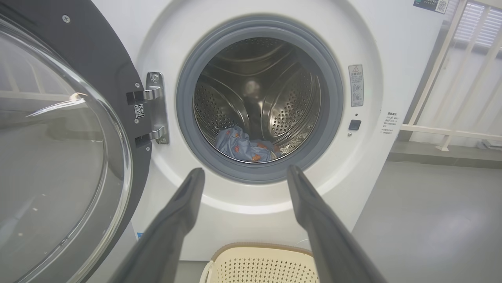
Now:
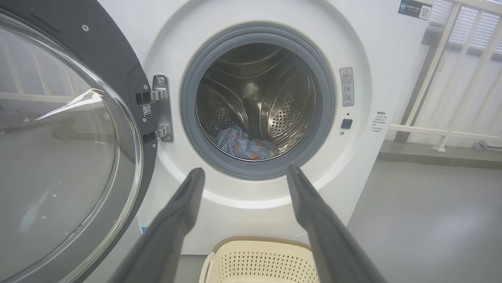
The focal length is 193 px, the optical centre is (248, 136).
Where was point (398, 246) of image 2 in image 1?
[403, 250]
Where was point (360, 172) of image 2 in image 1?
[367, 176]
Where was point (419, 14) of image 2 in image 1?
[435, 7]
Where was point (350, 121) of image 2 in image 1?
[358, 122]
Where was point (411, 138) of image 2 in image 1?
[414, 138]
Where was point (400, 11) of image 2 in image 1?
[415, 3]
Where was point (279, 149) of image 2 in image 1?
[281, 150]
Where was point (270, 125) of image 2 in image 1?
[272, 124]
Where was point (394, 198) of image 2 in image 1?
[398, 200]
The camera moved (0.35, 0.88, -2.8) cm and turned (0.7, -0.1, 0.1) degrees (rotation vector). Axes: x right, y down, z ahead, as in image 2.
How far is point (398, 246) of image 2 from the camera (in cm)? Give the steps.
Same point in image 1: (403, 250)
Lens distortion: too large to triangulate
Estimated depth ≈ 65.6 cm
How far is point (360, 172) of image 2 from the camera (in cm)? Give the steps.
Same point in image 1: (367, 176)
Lens distortion: small
With the camera's turn undone = (367, 176) rotated by (-0.7, 0.1, -0.1) degrees = (368, 178)
Parallax in x = 368 − 360 = 8 px, too small to triangulate
Estimated depth ≈ 46.3 cm
